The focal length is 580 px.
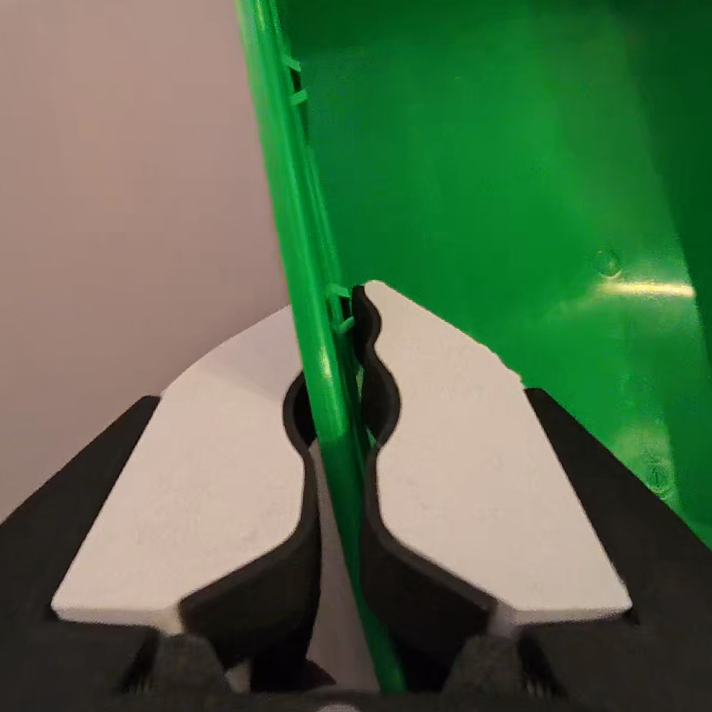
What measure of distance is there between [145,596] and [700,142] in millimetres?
220

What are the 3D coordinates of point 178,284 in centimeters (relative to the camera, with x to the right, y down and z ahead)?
(-7.1, -2.9, 22.8)

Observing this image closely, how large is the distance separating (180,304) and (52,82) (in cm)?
10.9

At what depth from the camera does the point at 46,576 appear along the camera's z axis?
0.218 feet

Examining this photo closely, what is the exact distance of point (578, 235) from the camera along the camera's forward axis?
19.6 cm

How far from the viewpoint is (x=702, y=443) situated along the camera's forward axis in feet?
0.650

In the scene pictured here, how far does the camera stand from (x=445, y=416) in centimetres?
9.0

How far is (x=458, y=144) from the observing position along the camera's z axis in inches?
7.57

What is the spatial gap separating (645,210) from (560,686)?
17.9 cm

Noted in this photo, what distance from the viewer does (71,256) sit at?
0.746ft

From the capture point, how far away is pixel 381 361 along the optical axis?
10.2 centimetres

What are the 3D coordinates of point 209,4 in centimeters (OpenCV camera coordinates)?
(-6.2, -15.0, 24.0)

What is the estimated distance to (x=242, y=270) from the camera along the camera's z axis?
0.229 meters

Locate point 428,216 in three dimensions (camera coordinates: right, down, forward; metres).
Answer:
(0.024, -0.047, 0.191)

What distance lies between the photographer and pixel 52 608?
0.064 metres
